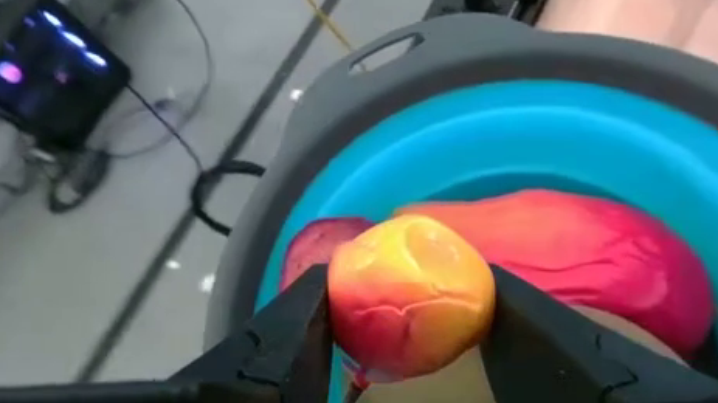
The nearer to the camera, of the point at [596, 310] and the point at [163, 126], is the point at [596, 310].
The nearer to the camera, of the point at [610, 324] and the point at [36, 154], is the point at [610, 324].
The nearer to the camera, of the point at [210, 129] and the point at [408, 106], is the point at [408, 106].
